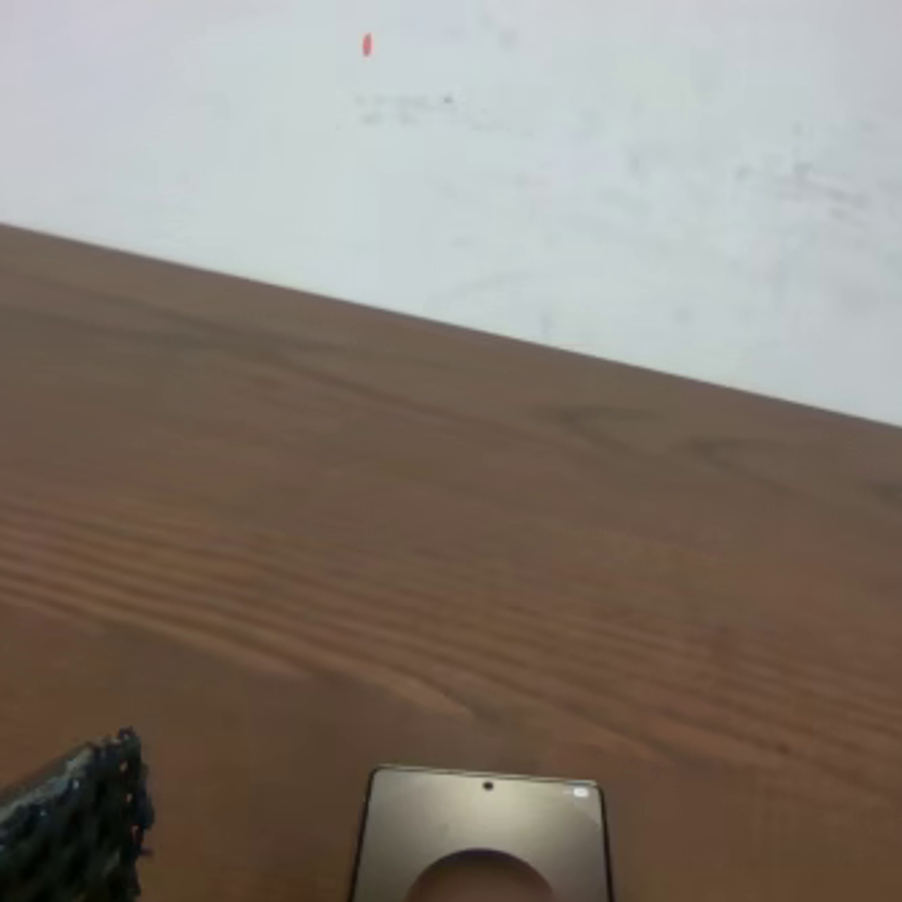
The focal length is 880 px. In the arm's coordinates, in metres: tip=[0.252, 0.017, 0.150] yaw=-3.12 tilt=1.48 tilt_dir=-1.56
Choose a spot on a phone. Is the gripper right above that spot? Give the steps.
Phone: at (483, 868)
Spot straight below the gripper: below the picture
Gap right in the picture: about 0.009 m
Gap up in the picture: about 0.106 m
Picture right, in the arm's axes = (cos(yaw), sin(yaw)) = (cos(-3.12), sin(-3.12)) = (-1.000, -0.022)
Picture up, in the arm's axes = (-sin(yaw), cos(yaw)) = (0.022, -1.000)
Move = gap right * picture right + gap up * picture up = 0.009 * (-1.000, -0.022) + 0.106 * (0.022, -1.000) = (-0.007, -0.106) m
Target = tip + move = (0.252, 0.017) + (-0.007, -0.106) = (0.245, -0.089) m
Length of the move = sqrt((-0.007)^2 + (-0.106)^2) = 0.106 m
Lined up (within 0.02 m)? 0.106 >= 0.02, so no
